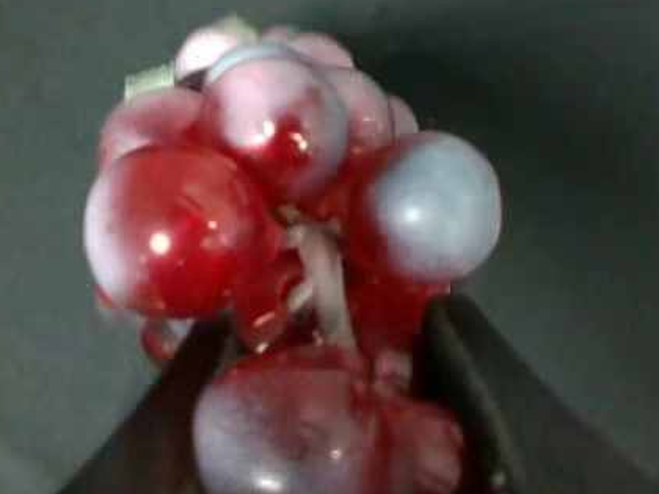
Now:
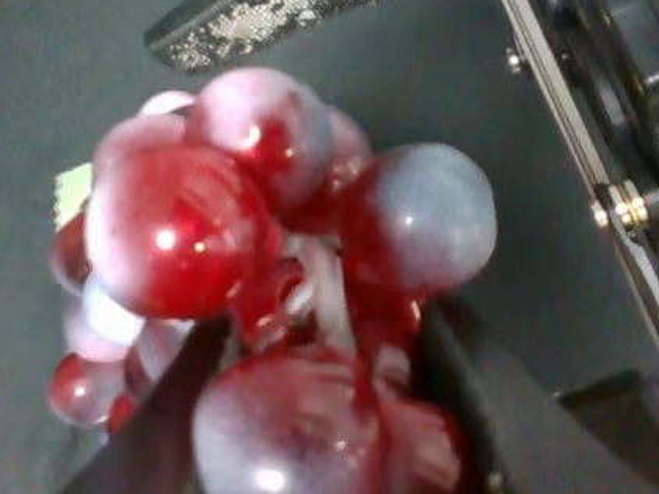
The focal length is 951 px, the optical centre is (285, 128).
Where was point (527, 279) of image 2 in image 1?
[646, 62]
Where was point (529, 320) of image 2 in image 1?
[644, 102]
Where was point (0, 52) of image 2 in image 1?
out of view
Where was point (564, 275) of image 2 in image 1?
out of view
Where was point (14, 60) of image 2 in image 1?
out of view
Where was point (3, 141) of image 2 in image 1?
out of view
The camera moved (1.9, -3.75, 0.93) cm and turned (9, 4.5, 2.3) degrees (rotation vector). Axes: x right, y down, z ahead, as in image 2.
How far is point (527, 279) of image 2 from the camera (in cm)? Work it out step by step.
Same point in image 1: (646, 62)
Lens distortion: small
Corrected for the turn = (646, 62) rotated by (-9, -4.5, -2.3) degrees = (563, 199)
Shift in y = 199 - 279 = -80 px
Pixels from centre = 199 - 128 = 71 px
Depth = (focal length · move down - pixels from centre · move ahead) / shift = (951 · (-3.75) - 71 · 0.93) / (-80) = (-3566.25 - 66.03) / (-80) = -3632.28 / (-80) = 45.4 cm
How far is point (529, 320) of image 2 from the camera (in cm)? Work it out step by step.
Same point in image 1: (644, 102)
Lens distortion: small
Corrected for the turn = (644, 102) rotated by (-9, -4.5, -2.3) degrees = (565, 238)
Shift in y = 238 - 320 = -82 px
Pixels from centre = 238 - 128 = 110 px
Depth = (focal length · move down - pixels from centre · move ahead) / shift = (951 · (-3.75) - 110 · 0.93) / (-82) = (-3566.25 - 102.3) / (-82) = -3668.55 / (-82) = 44.7 cm
